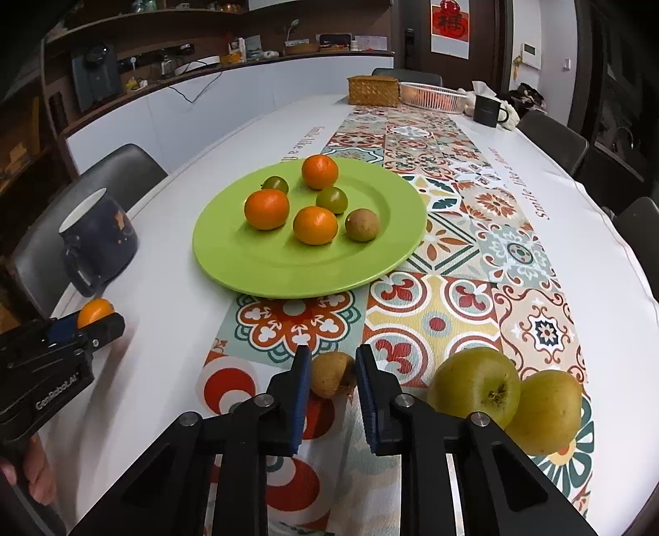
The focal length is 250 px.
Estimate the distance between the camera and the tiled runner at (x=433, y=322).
The camera sees the tiled runner at (x=433, y=322) at a depth of 162 millimeters.

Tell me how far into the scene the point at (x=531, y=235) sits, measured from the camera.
The point at (x=531, y=235) has a depth from the camera of 220 millimeters.

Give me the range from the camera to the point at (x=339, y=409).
From the viewpoint of this photo, the point at (x=339, y=409) is 129 millimeters away.

